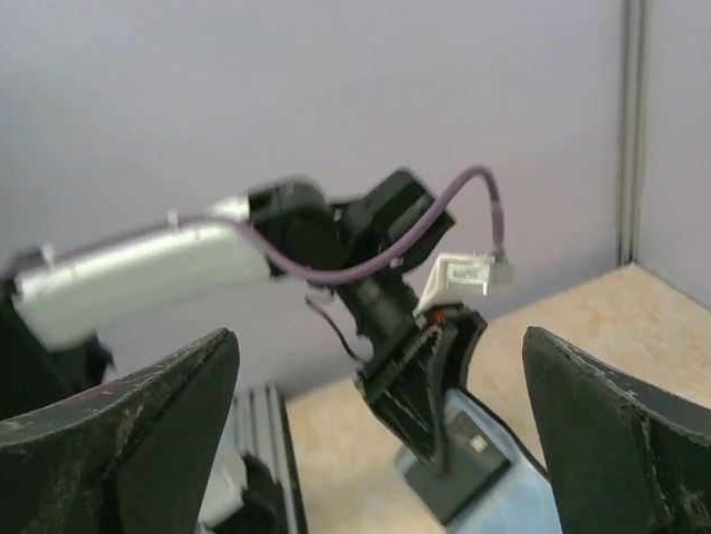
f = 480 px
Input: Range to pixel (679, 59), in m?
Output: about 0.679 m
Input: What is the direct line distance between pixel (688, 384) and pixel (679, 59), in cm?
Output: about 47.9 cm
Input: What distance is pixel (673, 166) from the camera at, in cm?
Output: about 75.0 cm
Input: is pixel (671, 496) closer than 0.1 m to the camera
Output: yes
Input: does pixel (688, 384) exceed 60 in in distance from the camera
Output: no
